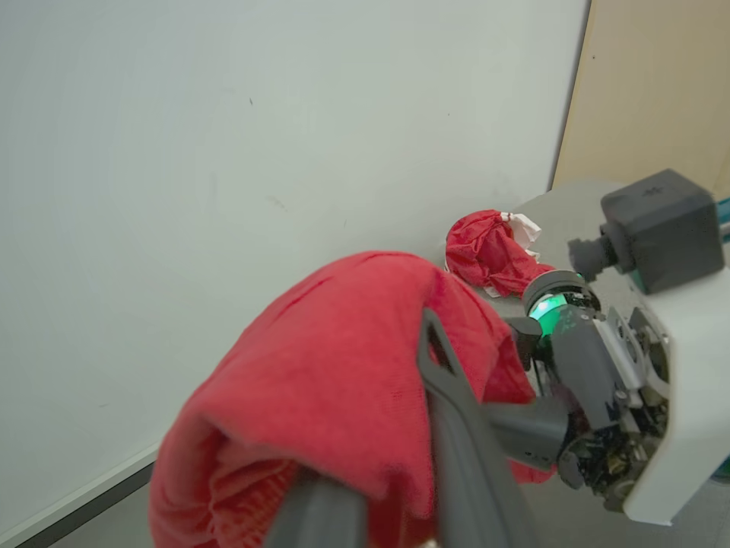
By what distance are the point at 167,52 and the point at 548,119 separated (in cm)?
135.1

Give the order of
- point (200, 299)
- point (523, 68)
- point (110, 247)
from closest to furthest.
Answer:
point (110, 247) → point (200, 299) → point (523, 68)

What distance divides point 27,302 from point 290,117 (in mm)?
470

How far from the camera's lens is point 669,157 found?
1198mm

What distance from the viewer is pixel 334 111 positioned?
2.384ft

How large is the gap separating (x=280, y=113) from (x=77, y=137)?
29.5cm

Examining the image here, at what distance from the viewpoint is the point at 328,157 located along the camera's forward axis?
75.1 cm

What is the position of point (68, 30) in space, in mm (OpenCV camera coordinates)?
(-339, -278, 437)

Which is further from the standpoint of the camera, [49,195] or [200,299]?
[200,299]

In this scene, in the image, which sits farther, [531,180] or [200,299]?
[531,180]

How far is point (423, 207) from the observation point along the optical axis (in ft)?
3.35

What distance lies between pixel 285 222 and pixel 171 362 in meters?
0.32

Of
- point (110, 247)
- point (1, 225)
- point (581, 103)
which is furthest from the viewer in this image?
point (581, 103)

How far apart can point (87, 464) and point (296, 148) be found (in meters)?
0.63

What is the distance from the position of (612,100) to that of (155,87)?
1.44m

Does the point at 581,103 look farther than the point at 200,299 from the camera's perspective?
Yes

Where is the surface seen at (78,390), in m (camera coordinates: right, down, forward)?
(-0.423, 0.173, 0.556)

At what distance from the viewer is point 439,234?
1122 millimetres

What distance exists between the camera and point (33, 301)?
1.599ft

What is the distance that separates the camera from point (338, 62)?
2.296 feet

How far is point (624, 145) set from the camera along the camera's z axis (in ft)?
4.23

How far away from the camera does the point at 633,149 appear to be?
127.3cm

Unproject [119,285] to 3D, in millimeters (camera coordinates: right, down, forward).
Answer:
(-355, 16, 555)
